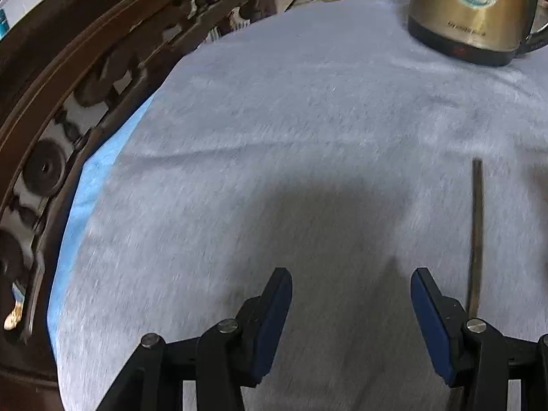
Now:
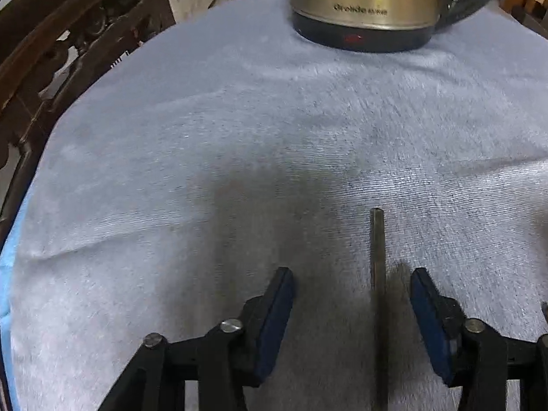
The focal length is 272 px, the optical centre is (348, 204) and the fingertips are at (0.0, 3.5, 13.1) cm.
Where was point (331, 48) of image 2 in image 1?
[441, 54]
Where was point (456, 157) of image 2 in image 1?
[527, 141]
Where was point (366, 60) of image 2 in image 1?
[466, 67]
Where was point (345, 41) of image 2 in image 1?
[451, 51]
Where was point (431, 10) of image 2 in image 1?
[514, 39]
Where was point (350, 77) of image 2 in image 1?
[458, 76]
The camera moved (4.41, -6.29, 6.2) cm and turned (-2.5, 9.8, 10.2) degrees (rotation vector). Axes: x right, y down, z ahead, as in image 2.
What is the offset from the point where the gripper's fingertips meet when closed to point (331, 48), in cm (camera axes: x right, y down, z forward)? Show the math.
Same point in image 1: (441, 54)
Lens distortion: too large to triangulate
Depth ≈ 22.1 cm
Right of the camera ≈ -1.6 cm
Down from the camera ≈ -14.4 cm
From the fingertips = (right, down, depth) - fingertips = (-1.6, -14.4, 22.1) - (0.0, 3.5, 13.1) = (-1.6, -17.9, 9.0) cm
Between the fingers? no
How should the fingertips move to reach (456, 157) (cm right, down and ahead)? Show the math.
Same point in image 1: (527, 141)
Lens distortion: too large to triangulate
Depth ≈ 17.0 cm
Right of the camera ≈ 7.2 cm
Down from the camera ≈ -3.2 cm
From the fingertips = (right, down, depth) - fingertips = (7.2, -3.2, 17.0) - (0.0, 3.5, 13.1) = (7.2, -6.7, 3.9) cm
Between the fingers? no
